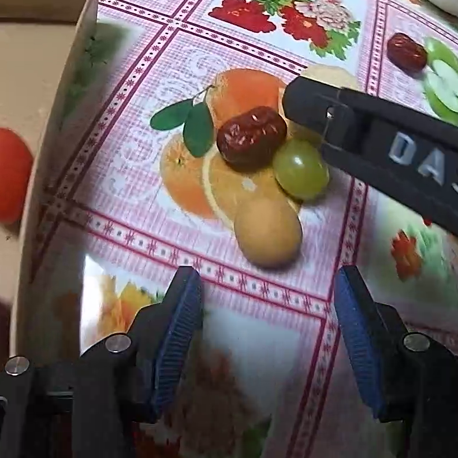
[request] Should the yellow fruit near (268, 230) go down or up in the frame in order to reach the date?
[reply] up
[request] So the gripper opens to 0.4 inches. Is the yellow fruit near (268, 230) narrow enough for it?
[reply] no
[request] To place the box near (15, 78) at the date, which direction across the image would it travel, left or right?
[reply] right
